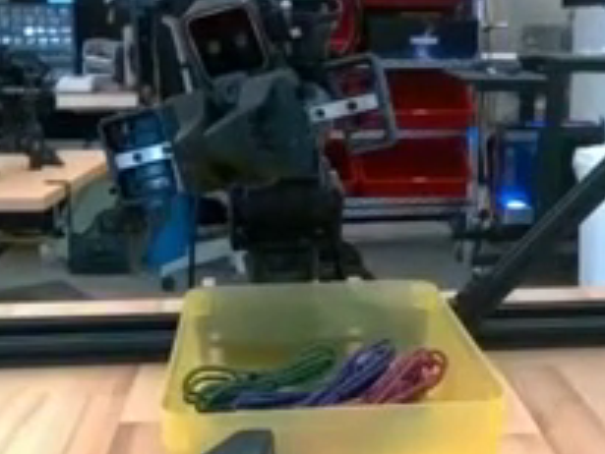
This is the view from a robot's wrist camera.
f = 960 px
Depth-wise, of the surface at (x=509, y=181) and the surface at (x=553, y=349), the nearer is the surface at (x=553, y=349).
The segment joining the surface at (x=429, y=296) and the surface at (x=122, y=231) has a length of 193.3 centimeters.
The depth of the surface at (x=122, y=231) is 257.2 centimeters.
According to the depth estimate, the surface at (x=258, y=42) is 59.8 centimeters from the camera.
